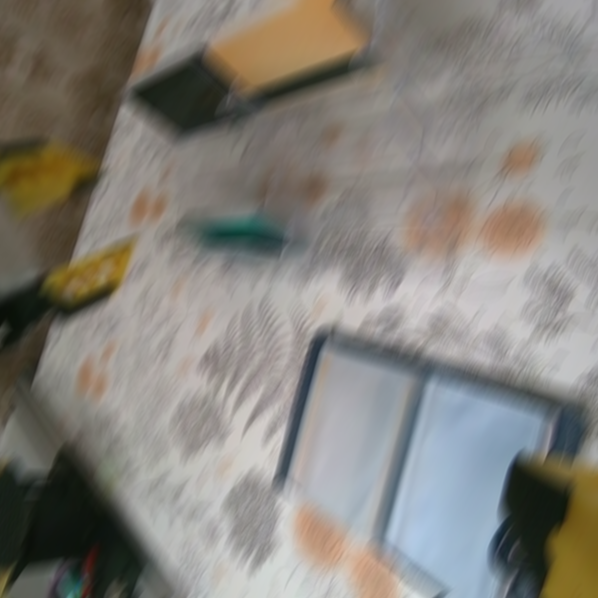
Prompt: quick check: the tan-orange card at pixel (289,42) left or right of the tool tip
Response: Right

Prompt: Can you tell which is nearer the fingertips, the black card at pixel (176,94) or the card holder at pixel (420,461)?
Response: The card holder

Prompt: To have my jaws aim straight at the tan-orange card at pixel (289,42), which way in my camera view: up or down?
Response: Up

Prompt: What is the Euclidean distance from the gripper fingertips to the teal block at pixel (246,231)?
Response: 24.8 cm

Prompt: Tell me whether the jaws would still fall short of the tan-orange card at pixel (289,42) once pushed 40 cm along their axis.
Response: No

